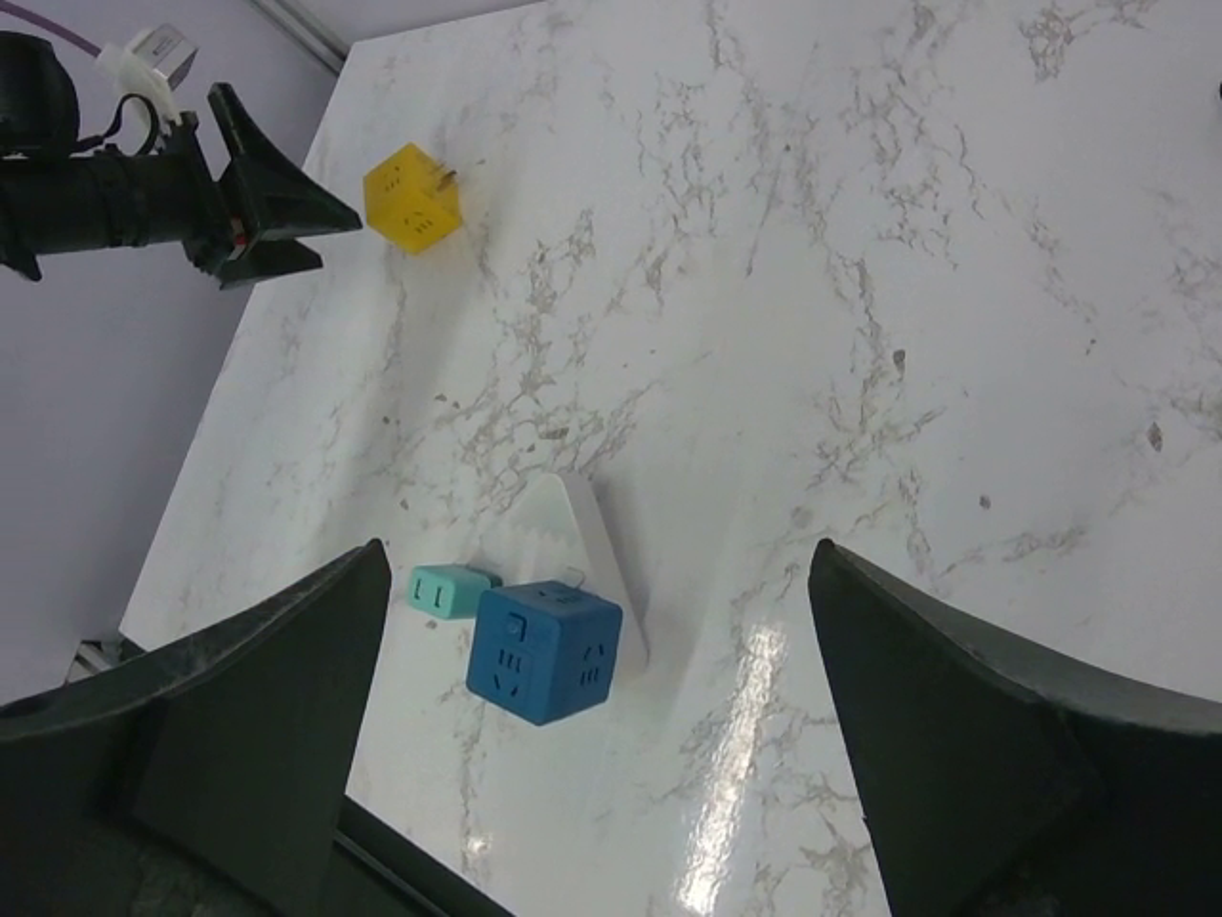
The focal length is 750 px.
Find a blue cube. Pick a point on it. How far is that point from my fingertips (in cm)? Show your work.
Where the fingertips would meet: at (598, 564), depth: about 14.9 cm
Blue cube: at (545, 644), depth: about 38.5 cm
Ahead = object depth - fingertip depth = 38.5 - 14.9 = 23.6 cm
Right of the fingertips: about -3.0 cm
Down from the fingertips: about 7.4 cm
Distance = sqrt(ahead^2 + right^2 + down^2) = sqrt(23.6^2 + (-3.0)^2 + 7.4^2) = 24.9 cm
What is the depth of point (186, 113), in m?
0.49
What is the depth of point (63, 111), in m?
0.44
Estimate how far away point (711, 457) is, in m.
0.47
